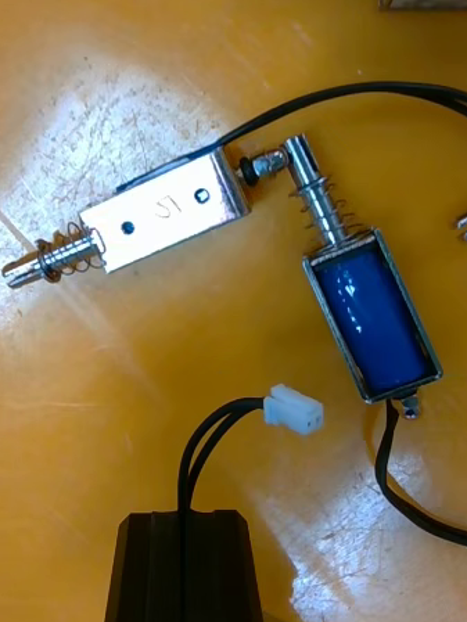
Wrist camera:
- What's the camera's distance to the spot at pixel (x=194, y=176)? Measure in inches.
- 4 in
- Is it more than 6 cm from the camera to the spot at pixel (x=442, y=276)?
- Yes
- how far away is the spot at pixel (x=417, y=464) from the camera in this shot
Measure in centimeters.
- 13 cm
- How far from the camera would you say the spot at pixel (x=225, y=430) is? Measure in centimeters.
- 12 cm
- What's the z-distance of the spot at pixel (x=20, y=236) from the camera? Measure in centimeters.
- 11 cm
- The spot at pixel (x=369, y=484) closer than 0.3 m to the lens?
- Yes
